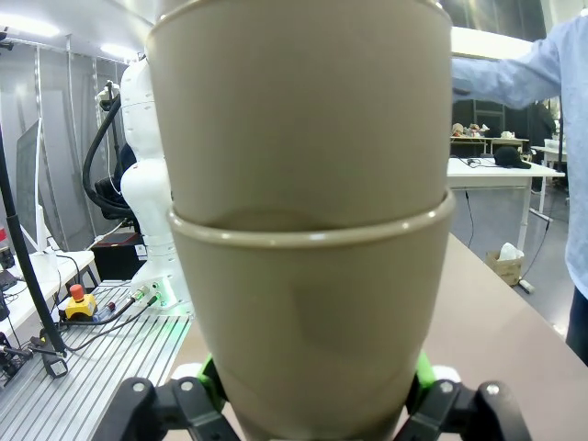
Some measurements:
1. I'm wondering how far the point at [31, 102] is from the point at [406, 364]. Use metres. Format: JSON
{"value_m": 4.25}
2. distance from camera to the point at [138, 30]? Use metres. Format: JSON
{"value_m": 3.66}
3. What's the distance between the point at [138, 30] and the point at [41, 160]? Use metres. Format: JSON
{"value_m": 2.26}
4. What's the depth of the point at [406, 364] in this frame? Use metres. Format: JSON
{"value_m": 0.08}
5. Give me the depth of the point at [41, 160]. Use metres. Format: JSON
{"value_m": 2.97}
